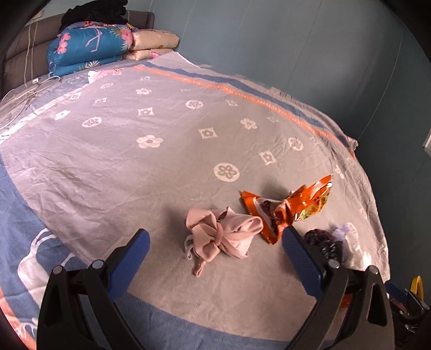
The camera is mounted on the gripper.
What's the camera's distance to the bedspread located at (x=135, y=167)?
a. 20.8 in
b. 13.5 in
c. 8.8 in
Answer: c.
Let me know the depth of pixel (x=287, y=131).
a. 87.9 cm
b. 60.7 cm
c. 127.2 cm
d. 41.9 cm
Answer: d.
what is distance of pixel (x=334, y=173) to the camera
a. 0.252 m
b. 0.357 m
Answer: b.
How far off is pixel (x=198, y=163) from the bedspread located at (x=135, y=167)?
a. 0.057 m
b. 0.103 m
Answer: b.
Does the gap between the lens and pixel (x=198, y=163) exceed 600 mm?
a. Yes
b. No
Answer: b.
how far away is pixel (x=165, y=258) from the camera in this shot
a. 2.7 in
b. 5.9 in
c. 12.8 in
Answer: b.
